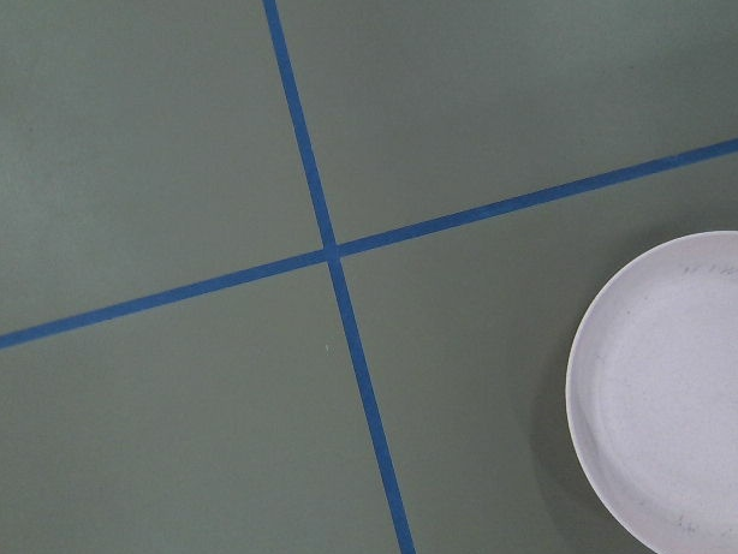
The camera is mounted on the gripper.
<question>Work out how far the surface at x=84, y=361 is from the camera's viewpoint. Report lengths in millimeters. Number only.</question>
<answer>419</answer>
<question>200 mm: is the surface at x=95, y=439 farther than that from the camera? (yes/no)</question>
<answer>Yes</answer>
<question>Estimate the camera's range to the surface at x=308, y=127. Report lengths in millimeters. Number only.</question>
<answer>436</answer>
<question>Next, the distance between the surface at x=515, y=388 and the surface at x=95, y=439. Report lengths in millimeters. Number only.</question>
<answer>311</answer>
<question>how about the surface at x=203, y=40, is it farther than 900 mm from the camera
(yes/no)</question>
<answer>No</answer>
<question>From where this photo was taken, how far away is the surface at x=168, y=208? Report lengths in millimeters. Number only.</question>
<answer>431</answer>
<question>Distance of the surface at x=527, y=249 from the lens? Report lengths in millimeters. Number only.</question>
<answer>419</answer>
